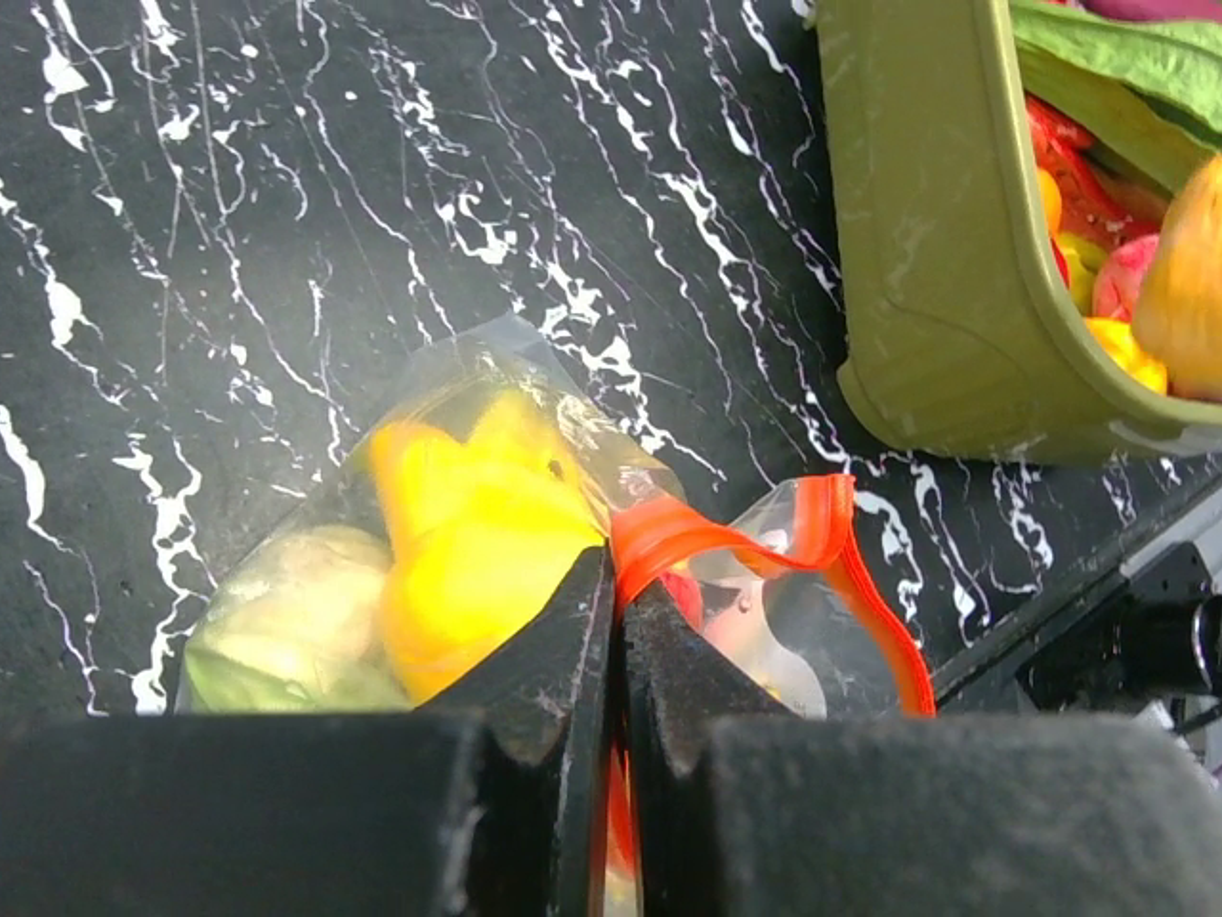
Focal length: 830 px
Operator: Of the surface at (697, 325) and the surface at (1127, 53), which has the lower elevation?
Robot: surface at (697, 325)
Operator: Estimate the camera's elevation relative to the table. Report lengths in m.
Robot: 0.381
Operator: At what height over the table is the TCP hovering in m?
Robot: 0.243
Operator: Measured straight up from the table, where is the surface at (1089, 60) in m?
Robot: 0.123
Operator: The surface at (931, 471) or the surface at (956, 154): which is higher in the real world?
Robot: surface at (956, 154)
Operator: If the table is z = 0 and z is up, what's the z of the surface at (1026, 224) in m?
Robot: 0.163
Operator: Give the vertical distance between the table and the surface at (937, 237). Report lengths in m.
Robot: 0.107
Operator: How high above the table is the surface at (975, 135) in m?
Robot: 0.141
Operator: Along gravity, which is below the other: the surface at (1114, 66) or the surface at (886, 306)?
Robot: surface at (886, 306)
